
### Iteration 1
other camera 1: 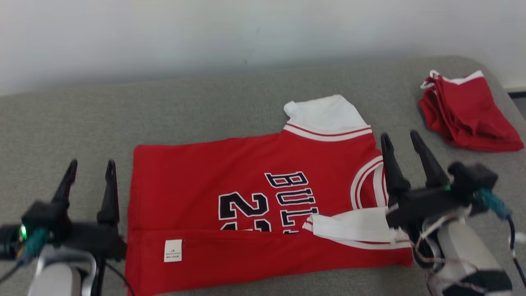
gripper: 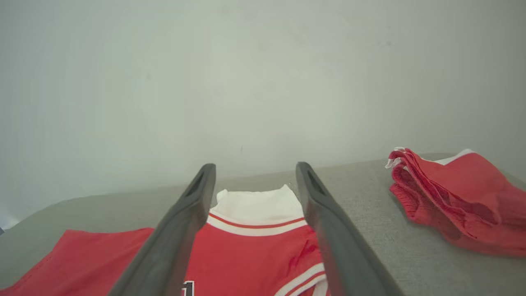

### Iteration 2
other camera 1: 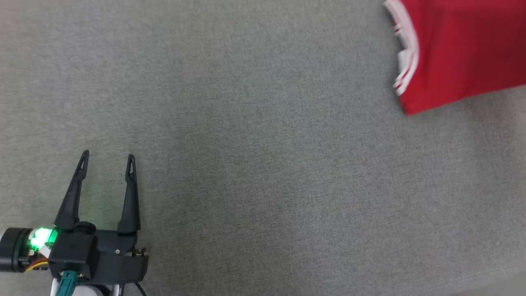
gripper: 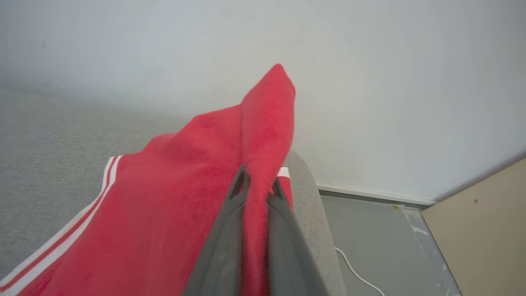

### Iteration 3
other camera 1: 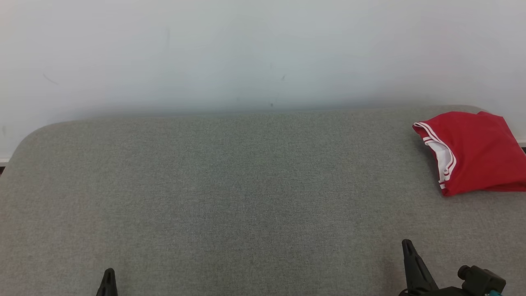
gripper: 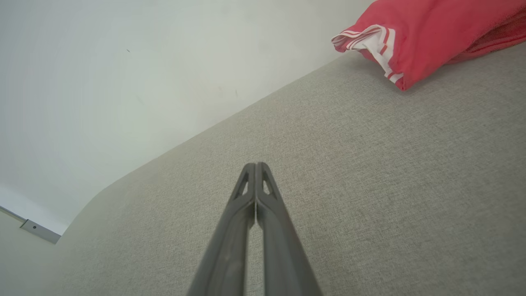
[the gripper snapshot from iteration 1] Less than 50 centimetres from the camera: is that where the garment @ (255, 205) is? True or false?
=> True.
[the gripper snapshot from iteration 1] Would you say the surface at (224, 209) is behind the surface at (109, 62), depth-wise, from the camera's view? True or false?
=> False.
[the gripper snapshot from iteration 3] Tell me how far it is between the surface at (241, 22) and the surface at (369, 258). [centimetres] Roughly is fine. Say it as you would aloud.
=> Fifty-seven centimetres.
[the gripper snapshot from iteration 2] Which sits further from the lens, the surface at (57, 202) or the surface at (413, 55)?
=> The surface at (413, 55).
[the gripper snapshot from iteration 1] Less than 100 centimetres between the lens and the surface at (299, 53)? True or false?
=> True.
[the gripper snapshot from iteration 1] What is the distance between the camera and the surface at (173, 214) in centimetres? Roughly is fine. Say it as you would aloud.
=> Eight centimetres.
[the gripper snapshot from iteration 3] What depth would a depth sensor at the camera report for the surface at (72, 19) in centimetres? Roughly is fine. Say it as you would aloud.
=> Forty-eight centimetres.
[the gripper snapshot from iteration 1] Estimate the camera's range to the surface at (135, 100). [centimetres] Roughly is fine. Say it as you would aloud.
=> Fifty-four centimetres.
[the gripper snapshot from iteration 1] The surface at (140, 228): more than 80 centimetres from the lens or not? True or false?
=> False.
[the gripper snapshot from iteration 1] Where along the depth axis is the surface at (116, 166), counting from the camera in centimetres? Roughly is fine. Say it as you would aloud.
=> Sixty-five centimetres.
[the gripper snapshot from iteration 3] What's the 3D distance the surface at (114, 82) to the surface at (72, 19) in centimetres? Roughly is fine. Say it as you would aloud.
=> Seventeen centimetres.
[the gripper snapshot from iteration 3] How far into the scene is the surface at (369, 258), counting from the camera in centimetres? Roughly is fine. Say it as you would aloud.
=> Fourteen centimetres.
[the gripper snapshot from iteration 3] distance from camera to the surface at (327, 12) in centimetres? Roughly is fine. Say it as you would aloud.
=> Forty-nine centimetres.
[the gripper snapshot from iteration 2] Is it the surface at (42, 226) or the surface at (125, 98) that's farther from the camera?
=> The surface at (125, 98).
